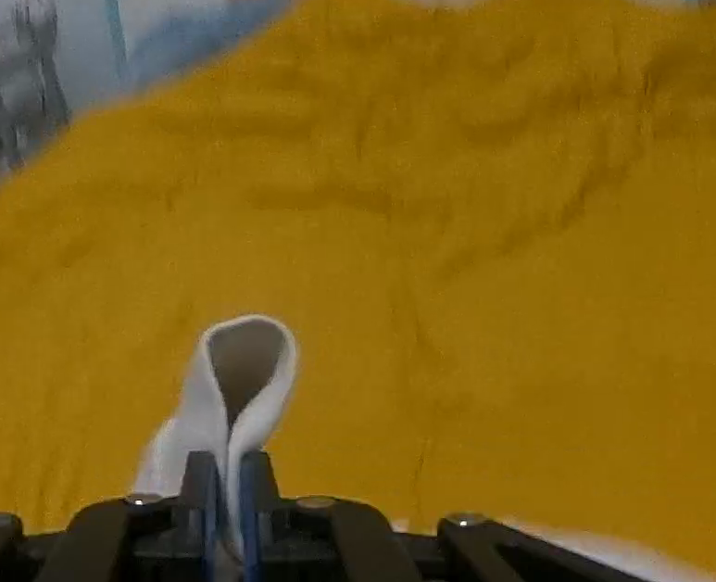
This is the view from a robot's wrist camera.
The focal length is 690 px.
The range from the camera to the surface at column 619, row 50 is 112.1 cm.
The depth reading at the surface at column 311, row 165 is 104.2 cm.
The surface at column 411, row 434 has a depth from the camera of 53.1 cm.
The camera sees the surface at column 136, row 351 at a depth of 66.8 cm.
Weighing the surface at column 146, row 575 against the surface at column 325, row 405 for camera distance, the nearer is the surface at column 146, row 575.
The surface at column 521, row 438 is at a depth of 50.3 cm.
